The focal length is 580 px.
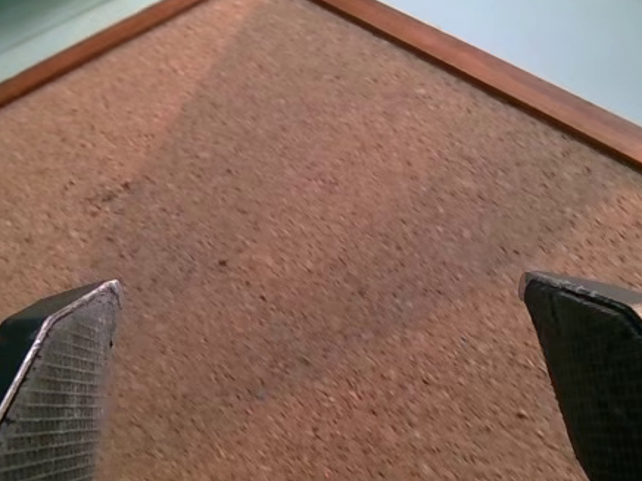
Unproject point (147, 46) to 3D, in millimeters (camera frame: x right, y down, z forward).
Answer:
(-91, -102, 300)

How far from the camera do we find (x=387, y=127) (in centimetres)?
24.7

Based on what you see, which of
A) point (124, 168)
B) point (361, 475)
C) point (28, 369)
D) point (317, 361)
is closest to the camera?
point (28, 369)

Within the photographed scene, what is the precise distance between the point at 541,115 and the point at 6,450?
9.16 inches

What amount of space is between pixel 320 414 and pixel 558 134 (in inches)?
5.80

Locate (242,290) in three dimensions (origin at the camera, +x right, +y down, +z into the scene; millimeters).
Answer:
(-27, 17, 199)

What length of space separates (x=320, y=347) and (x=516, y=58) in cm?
18.8

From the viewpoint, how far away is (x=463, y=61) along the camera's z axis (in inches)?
10.51

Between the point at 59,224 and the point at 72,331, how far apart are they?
6.40 inches

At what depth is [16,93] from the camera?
0.922 ft

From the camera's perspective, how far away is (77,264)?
21.0 centimetres

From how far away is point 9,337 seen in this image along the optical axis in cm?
7.0

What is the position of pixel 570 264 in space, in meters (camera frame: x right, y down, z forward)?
(0.082, 0.008, 0.198)

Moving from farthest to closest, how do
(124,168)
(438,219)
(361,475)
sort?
(124,168)
(438,219)
(361,475)

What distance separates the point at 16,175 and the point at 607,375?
24.2cm

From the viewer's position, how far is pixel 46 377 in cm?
6.9

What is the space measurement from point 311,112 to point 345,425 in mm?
142

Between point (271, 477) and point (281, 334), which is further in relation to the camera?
point (281, 334)

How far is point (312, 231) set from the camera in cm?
21.4

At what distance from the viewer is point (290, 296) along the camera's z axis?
0.20 m

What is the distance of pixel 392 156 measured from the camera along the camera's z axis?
9.28 inches

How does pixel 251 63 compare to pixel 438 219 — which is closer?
pixel 438 219

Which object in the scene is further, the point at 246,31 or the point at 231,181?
the point at 246,31
